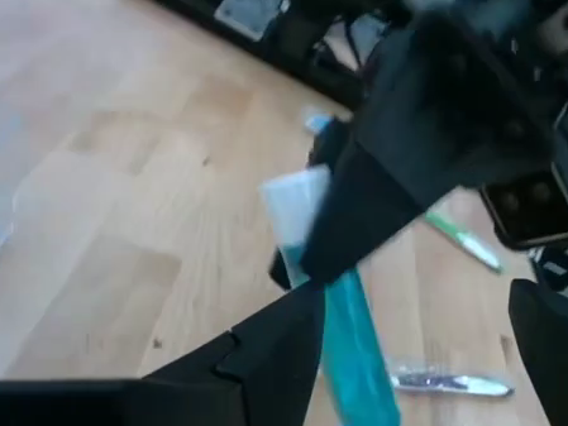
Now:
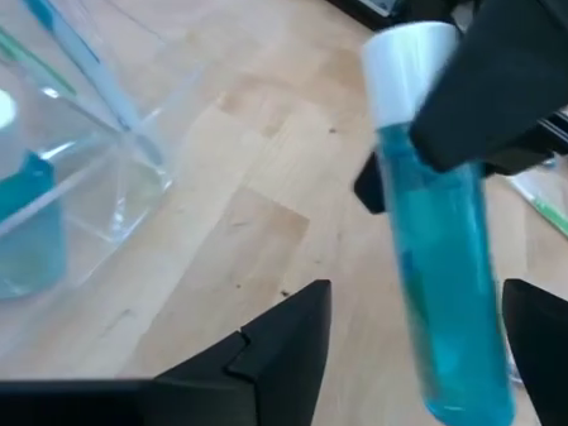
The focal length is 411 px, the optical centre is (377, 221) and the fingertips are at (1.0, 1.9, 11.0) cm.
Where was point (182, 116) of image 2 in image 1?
[20, 163]
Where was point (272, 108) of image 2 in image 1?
[136, 142]
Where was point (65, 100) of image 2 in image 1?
out of view
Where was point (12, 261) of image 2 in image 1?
out of view
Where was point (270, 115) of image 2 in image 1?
[133, 151]
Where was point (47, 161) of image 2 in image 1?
out of view
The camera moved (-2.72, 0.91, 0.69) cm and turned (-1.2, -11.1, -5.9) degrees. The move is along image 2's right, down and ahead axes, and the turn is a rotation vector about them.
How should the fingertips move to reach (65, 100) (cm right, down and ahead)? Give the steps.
In image 1: out of view, so can't triangulate
Estimated depth ≈ 13.4 cm
Right of the camera = (x − centre x) × depth / focal length = (65 − 377) × 13.4 / 411 = -10.2 cm
Down from the camera = (y − centre y) × depth / focal length = (100 − 221) × 13.4 / 411 = -3.9 cm
From the fingertips = (right, down, depth) − fingertips = (-10.2, -3.9, 13.4) − (1.0, 1.9, 11.0) = (-11.2, -5.8, 2.4) cm
If I closed now, would that point be between the fingertips? no
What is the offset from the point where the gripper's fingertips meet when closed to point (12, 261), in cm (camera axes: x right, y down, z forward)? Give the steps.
In image 1: out of view, so can't triangulate
Estimated depth ≈ 13.2 cm
Right of the camera ≈ -11.9 cm
Down from the camera ≈ 1.3 cm
From the fingertips = (right, down, depth) − fingertips = (-11.9, 1.3, 13.2) − (1.0, 1.9, 11.0) = (-12.9, -0.6, 2.2) cm
If I closed now, would that point be between the fingertips? no
